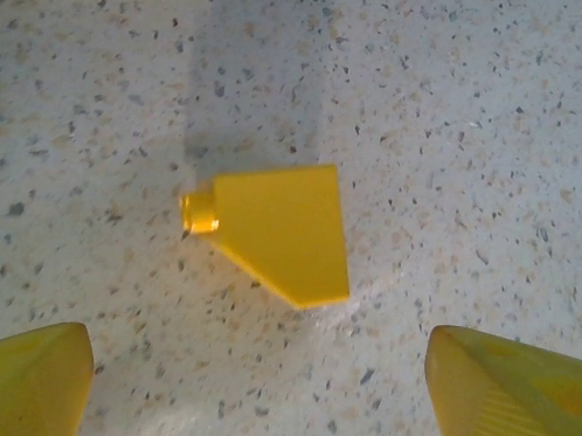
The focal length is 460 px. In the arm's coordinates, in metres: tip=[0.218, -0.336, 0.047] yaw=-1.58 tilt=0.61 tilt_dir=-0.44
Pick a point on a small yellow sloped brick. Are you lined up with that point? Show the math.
Small yellow sloped brick: at (284, 233)
Where the gripper would land if lowered vertically: (222, 314)
Offset right in the image ≈ 0.007 m
Offset up in the image ≈ 0.024 m
Image right, in the arm's axes = (cos(yaw), sin(yaw)) = (cos(-1.58), sin(-1.58)) = (-0.009, -1.000)
Image up, in the arm's axes = (-sin(yaw), cos(yaw)) = (1.000, -0.009)
Move = offset right × image right + offset up × image up = 0.007 × (-0.009, -1.000) + 0.024 × (1.000, -0.009) = (0.024, -0.007) m
Goal = tip + move = (0.218, -0.336) + (0.024, -0.007) = (0.242, -0.343) m
Distance to move = √(0.024² + (-0.007)²) = 0.025 m
Lined up (within 0.02 m)? 0.025 ≥ 0.02, so no
